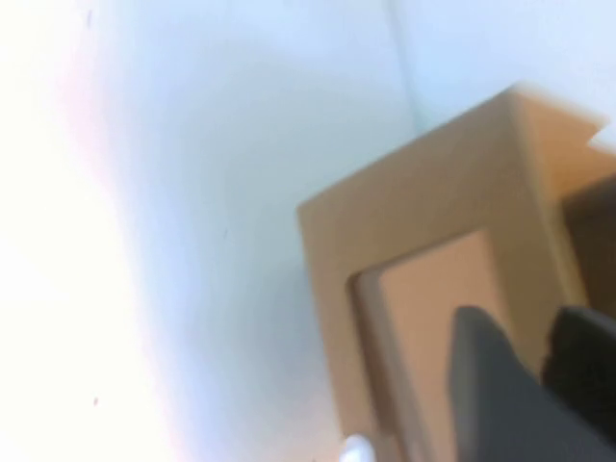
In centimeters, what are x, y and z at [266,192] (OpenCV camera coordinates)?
(-2.9, -3.9, 49.5)

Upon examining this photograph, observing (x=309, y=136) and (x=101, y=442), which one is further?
(x=309, y=136)

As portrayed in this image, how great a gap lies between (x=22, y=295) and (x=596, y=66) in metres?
0.64

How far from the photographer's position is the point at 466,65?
0.77m

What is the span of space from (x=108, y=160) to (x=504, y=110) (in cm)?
26.0

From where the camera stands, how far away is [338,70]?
0.67 metres

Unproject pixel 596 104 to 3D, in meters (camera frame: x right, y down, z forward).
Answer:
(0.335, -0.151, 0.664)

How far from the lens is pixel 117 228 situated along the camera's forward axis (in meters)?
0.37

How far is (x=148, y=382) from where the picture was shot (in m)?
0.35

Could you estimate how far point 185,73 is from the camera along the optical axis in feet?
1.54

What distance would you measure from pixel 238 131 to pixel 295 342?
0.18m

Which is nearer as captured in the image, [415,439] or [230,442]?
[415,439]

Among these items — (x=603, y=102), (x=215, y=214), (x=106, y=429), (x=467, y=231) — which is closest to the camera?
(x=467, y=231)

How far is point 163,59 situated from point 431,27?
0.47 m

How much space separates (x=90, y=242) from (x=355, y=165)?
1.124ft

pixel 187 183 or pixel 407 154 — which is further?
pixel 187 183

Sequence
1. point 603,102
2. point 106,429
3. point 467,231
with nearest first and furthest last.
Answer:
point 467,231 < point 106,429 < point 603,102

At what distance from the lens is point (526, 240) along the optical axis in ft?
0.70

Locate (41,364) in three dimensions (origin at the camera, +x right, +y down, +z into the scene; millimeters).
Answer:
(-134, 66, 304)

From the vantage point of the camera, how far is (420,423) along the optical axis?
0.838 feet

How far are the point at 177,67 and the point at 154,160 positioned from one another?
0.10 meters

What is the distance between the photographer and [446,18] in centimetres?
78.8

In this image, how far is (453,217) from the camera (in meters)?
0.23
